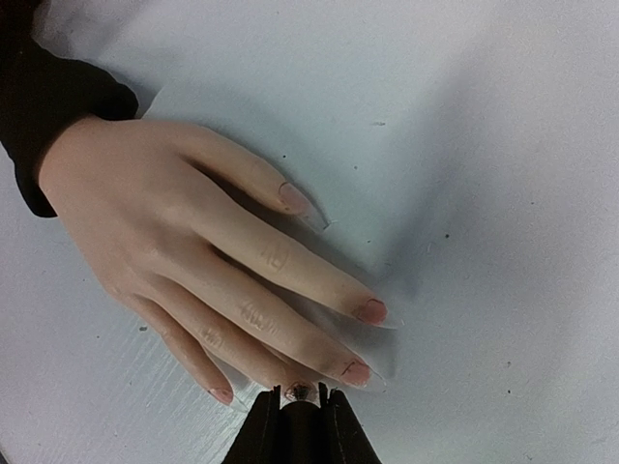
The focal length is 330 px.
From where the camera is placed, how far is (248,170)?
0.439 ft

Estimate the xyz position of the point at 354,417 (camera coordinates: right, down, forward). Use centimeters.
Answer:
(1.3, 4.7, 7.6)

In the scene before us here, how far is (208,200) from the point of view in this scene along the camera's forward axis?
4.81 inches

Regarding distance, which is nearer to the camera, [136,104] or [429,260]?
[429,260]

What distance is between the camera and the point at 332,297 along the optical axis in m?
0.12

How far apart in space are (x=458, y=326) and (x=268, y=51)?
164mm

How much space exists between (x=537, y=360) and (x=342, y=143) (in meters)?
0.13

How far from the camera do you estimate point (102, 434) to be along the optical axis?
0.14 metres

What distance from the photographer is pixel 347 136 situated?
14.6 centimetres

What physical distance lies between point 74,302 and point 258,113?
0.15 meters

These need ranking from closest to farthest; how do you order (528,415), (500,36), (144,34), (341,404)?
(341,404), (528,415), (500,36), (144,34)

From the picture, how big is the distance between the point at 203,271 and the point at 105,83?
124mm

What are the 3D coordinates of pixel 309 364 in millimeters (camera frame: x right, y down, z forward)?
(2, 49, 116)

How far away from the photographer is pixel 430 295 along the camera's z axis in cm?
12.9

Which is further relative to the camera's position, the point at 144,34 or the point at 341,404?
the point at 144,34

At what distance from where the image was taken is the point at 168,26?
18.1 centimetres

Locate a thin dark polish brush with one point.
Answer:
(301, 392)

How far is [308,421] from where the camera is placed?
0.07m
